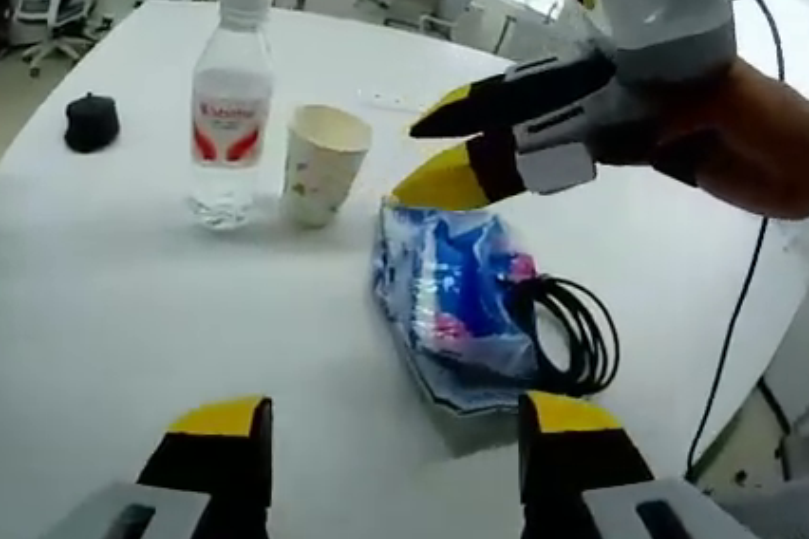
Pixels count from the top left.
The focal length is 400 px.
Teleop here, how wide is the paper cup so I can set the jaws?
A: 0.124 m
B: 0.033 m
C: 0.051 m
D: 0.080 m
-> C
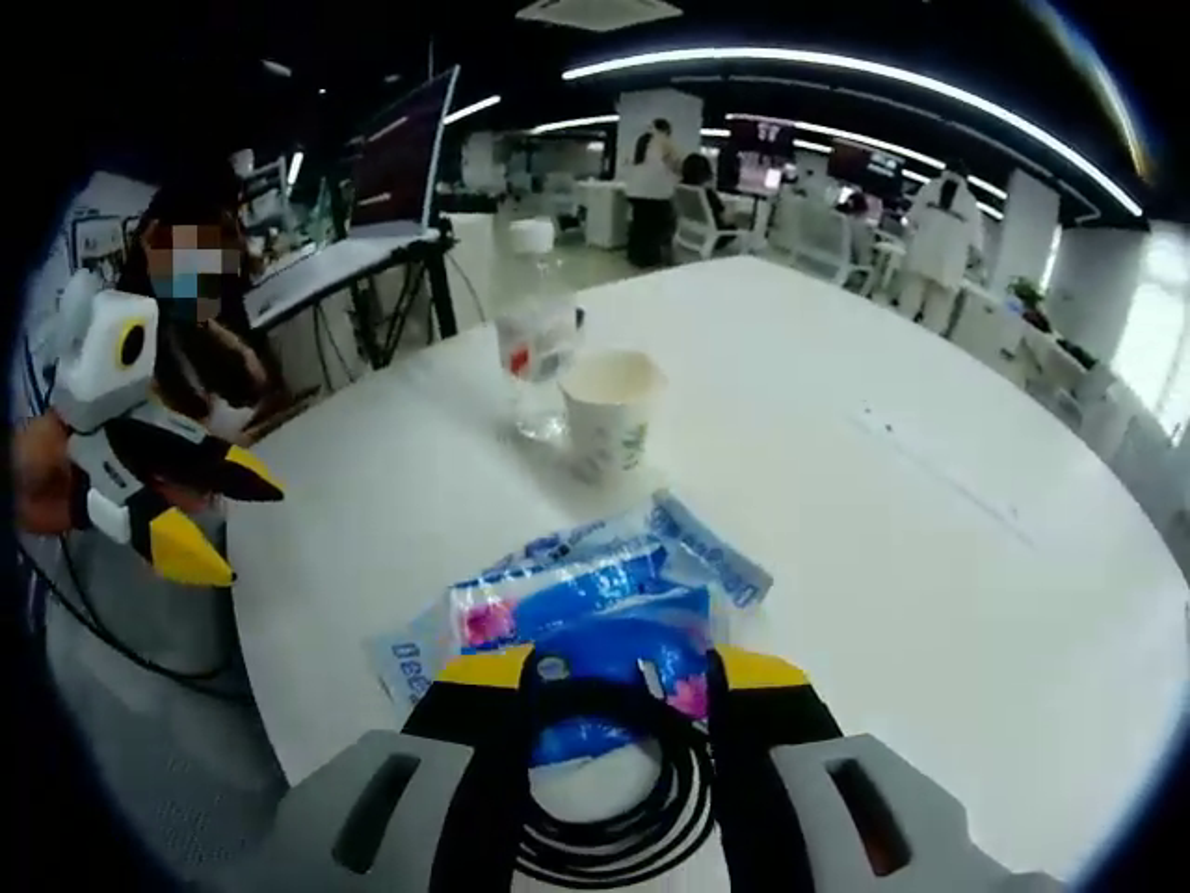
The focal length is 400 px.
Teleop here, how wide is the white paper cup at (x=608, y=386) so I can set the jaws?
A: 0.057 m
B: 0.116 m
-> A
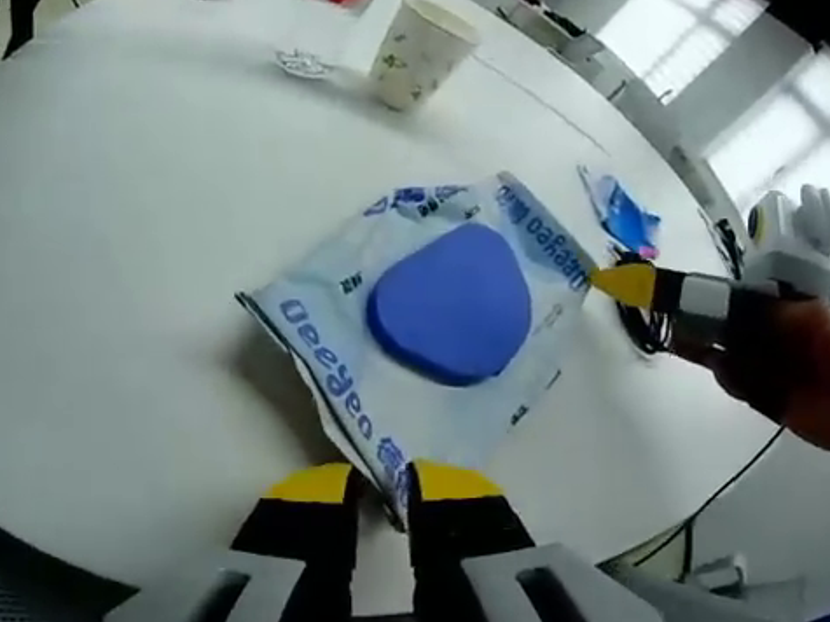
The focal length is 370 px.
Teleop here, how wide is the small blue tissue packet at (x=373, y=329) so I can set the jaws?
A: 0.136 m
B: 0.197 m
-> A
